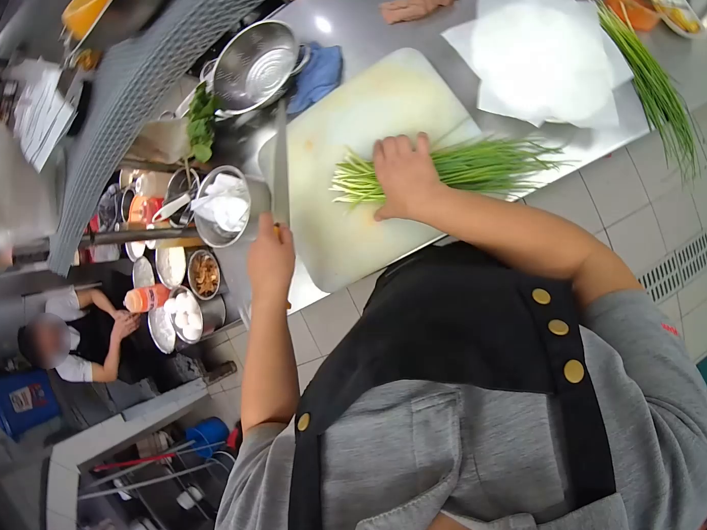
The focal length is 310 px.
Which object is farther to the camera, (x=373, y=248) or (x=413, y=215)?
(x=373, y=248)

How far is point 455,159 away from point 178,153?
59.6 centimetres

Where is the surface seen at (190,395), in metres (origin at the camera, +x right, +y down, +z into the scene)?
(-1.025, 0.800, 1.636)

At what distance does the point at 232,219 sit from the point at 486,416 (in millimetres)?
583

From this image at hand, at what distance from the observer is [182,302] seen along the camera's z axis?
740 mm

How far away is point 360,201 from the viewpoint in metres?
0.518

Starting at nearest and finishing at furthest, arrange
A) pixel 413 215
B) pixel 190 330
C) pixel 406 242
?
1. pixel 413 215
2. pixel 406 242
3. pixel 190 330

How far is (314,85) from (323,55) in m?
0.072

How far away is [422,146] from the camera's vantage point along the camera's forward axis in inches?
16.73

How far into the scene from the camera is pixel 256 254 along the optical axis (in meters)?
0.457

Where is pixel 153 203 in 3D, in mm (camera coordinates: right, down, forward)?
(-486, -149, 635)

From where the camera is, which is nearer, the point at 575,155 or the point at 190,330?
the point at 575,155

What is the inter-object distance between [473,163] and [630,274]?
0.288 metres

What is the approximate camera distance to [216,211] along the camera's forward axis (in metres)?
0.604

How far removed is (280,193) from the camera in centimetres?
52.2

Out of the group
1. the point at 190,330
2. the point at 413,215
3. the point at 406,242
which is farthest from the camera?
the point at 190,330

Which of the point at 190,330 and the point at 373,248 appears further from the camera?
the point at 190,330

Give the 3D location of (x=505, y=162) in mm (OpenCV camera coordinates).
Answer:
(238, -166, 437)

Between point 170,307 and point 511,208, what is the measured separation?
834mm

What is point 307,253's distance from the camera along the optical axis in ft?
1.930

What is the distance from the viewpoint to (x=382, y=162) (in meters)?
0.448

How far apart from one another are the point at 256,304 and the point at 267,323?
0.121 feet

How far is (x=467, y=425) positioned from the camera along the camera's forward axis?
0.560 feet
